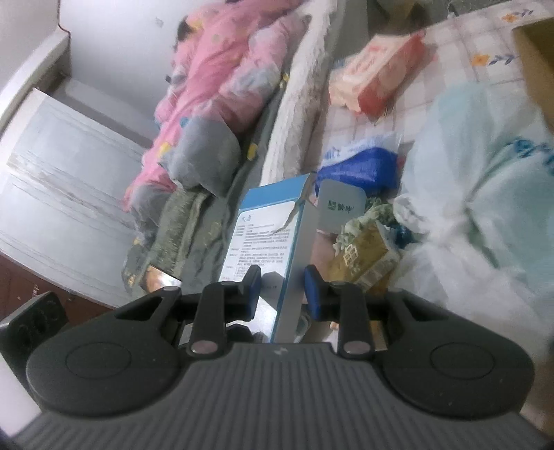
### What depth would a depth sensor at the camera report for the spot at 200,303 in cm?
Approximately 7.9cm.

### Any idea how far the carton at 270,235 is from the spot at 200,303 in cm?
Approximately 7.8cm.

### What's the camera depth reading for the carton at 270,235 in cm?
Approximately 15.3cm.

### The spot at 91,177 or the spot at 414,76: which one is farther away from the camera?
The spot at 91,177.

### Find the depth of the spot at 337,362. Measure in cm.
Approximately 5.3cm.

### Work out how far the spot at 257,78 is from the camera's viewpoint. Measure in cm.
Approximately 68.3cm.

